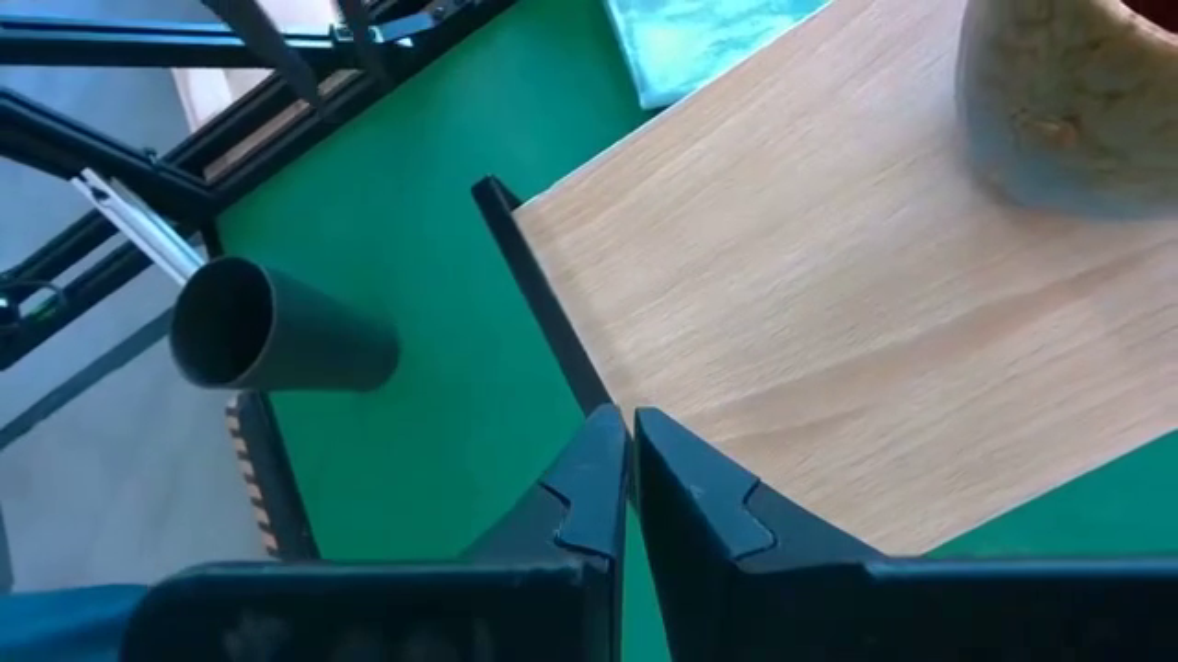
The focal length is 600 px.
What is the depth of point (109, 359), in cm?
170.1
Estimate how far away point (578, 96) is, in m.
0.447
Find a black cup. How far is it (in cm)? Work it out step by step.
Location: (308, 348)
Opposite edges: (172, 322), (387, 325)
Apparent size = sqrt((387 - 172)^2 + (325 - 322)^2) = 215 px
Actual size: about 13.8 cm
Depth = focal length * actual size / apparent size = 600 * 13.8 / 215 = 38.5 cm
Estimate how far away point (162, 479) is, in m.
1.569
